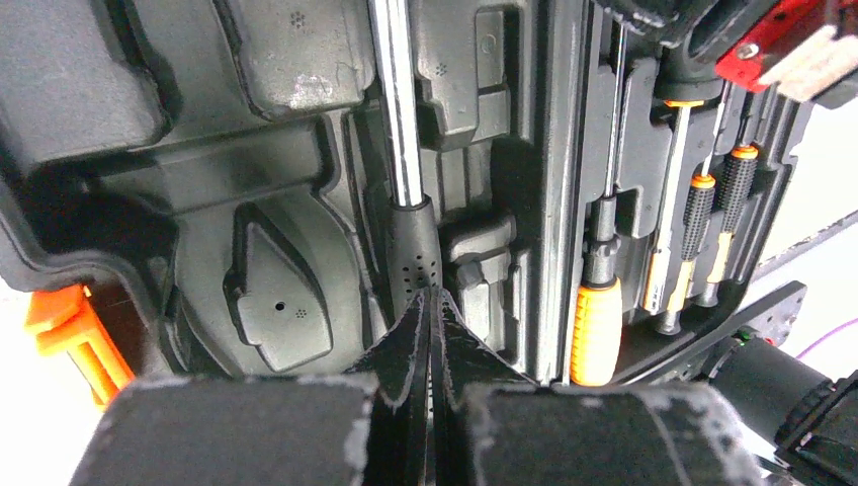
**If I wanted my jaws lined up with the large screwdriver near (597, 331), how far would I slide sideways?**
Right: 3.0 inches.

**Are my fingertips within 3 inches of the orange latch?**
No.

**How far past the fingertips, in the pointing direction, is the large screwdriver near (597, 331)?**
Around 0.7 inches.

